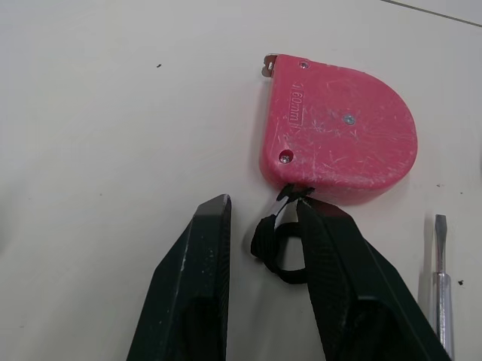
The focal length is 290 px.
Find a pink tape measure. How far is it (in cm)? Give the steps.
Location: (343, 138)
Edges: (267, 119), (416, 153)
Apparent size = √((416 − 267)² + (153 − 119)²) = 153 px
Physical size ≈ 5.8 cm
Distance = focal length × physical size / apparent size = 290 × 5.8 / 153 = 11.0 cm
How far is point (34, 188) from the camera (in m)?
0.105
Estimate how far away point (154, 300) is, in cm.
6.0
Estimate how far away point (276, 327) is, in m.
0.091
